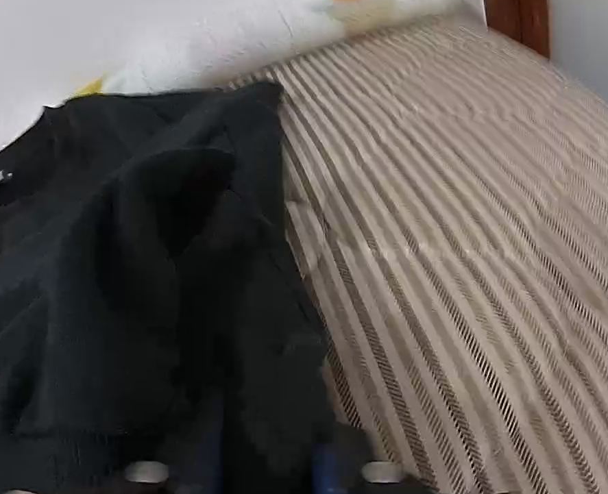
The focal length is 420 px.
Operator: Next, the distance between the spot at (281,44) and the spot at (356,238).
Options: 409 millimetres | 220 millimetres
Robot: 220 millimetres
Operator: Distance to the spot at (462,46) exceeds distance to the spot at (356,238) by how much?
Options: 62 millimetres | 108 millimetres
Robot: 108 millimetres
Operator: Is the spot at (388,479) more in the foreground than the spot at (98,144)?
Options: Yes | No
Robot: Yes
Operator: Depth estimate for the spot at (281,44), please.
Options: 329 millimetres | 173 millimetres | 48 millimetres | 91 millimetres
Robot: 329 millimetres
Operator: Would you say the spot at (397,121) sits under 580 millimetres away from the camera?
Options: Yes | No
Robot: Yes
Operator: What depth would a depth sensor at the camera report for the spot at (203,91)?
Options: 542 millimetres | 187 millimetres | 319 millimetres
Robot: 319 millimetres
